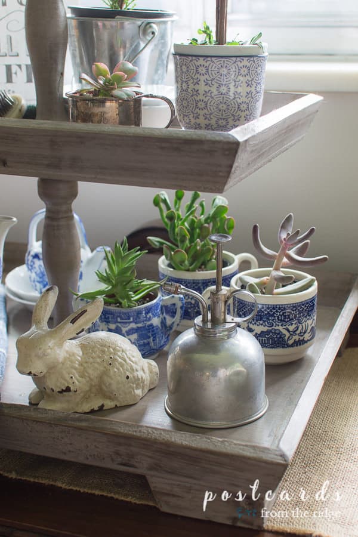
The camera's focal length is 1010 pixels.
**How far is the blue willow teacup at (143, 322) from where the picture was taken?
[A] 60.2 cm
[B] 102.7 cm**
B

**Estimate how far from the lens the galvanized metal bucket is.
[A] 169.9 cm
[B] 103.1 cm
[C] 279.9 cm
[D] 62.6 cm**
B

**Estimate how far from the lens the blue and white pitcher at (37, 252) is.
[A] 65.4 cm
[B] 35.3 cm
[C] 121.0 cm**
C

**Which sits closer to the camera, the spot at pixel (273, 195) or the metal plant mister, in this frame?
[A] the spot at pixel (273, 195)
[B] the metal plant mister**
B

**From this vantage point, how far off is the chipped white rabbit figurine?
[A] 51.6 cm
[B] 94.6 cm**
B

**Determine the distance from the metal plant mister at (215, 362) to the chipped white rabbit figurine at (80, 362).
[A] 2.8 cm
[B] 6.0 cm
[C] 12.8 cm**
C

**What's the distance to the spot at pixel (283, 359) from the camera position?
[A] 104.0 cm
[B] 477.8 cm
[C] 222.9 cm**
A

